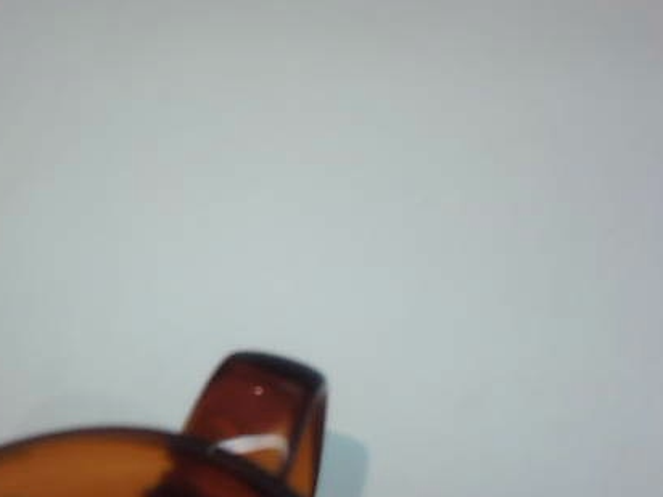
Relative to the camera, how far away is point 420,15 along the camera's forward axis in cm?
20.7

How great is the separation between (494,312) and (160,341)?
0.220ft

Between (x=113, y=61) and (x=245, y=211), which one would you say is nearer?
(x=245, y=211)

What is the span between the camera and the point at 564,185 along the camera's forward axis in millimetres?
170

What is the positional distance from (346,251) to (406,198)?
2.0 centimetres

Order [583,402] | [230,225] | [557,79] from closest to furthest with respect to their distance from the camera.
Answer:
[583,402] < [230,225] < [557,79]

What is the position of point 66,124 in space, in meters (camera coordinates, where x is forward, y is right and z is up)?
(0.180, -0.067, 0.031)

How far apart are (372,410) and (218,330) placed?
0.034 m

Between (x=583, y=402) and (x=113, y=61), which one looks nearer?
(x=583, y=402)

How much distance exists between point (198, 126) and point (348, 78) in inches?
1.63

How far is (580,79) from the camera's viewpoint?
19.1 cm

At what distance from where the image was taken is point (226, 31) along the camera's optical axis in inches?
7.98

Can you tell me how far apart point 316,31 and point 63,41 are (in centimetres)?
7.0

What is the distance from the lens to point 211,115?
18.3 cm

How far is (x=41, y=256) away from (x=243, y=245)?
0.146 feet

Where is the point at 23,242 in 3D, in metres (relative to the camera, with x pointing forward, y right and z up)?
(0.158, -0.069, 0.001)

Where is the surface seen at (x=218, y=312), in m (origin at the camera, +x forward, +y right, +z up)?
(0.148, -0.023, -0.013)

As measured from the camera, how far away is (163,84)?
0.189 meters

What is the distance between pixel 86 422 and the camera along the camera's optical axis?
0.134m

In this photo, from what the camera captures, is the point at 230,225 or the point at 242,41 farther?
the point at 242,41

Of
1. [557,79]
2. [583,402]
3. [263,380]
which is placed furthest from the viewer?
[557,79]

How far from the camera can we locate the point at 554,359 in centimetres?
14.4

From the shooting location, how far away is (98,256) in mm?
156
